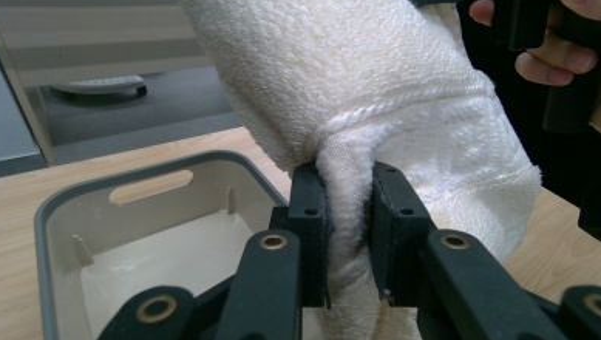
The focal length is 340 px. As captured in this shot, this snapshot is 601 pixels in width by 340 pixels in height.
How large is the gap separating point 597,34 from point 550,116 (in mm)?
52

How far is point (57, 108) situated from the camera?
5.466 feet

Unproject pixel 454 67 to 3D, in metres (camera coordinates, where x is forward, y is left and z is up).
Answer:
(0.123, -0.058, 0.038)

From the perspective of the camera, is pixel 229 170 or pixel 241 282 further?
pixel 229 170

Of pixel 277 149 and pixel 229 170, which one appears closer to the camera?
pixel 277 149

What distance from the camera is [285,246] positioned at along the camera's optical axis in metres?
0.069

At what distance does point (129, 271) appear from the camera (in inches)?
13.57

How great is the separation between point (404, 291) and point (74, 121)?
188.9cm

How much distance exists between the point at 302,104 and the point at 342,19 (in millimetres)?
33

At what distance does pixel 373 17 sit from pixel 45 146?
1572 mm

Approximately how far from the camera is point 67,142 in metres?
1.463

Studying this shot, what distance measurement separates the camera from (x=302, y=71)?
9.7 cm

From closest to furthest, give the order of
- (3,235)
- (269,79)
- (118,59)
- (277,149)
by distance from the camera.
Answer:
(269,79) → (277,149) → (3,235) → (118,59)

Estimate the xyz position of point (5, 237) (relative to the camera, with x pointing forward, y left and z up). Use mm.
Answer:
(366, 315, -72)

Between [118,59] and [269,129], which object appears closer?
[269,129]

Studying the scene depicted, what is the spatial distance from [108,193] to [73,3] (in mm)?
1140

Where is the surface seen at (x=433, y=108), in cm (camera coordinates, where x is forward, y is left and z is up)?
(11.6, -4.7, 2.1)

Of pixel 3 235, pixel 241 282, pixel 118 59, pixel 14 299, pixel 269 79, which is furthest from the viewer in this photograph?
pixel 118 59

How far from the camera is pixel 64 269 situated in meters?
0.289

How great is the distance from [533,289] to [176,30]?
142.8 centimetres

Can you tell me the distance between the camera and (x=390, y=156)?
11.0 cm

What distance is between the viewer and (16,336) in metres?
0.289

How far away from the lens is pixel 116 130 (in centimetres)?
156.9
